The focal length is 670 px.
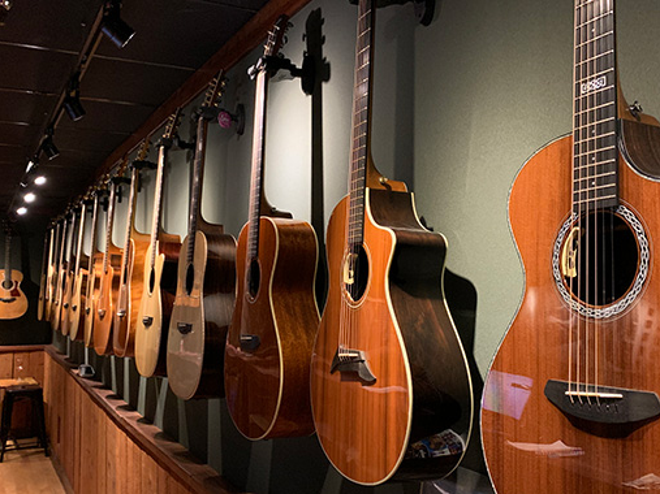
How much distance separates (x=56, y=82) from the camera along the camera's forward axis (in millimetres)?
3311

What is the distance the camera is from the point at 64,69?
3.12 metres

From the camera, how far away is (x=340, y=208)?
1564 mm

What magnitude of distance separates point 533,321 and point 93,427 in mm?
4071

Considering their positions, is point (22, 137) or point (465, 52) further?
point (22, 137)

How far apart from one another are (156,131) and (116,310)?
1090mm

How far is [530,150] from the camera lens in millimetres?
1293

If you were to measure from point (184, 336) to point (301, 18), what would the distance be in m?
1.19

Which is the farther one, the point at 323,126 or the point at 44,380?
the point at 44,380

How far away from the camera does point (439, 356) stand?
4.16 ft

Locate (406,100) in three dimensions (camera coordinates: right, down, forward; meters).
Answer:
(0.19, -0.37, 1.67)

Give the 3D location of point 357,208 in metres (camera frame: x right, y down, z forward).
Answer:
(0.06, -0.08, 1.44)

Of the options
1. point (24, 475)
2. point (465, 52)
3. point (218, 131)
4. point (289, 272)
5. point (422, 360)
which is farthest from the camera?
point (24, 475)

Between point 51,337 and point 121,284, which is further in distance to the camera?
point 51,337

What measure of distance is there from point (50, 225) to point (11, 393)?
197 centimetres

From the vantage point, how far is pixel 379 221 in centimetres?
137

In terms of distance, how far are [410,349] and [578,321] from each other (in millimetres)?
415

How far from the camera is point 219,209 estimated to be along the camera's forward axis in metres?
2.98

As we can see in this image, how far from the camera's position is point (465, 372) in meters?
1.28

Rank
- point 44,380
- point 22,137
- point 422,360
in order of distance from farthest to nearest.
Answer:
point 44,380 → point 22,137 → point 422,360

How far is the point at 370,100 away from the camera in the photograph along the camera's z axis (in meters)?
1.54

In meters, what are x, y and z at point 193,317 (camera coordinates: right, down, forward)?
(-0.48, 0.25, 2.35)

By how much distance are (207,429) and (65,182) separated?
401cm
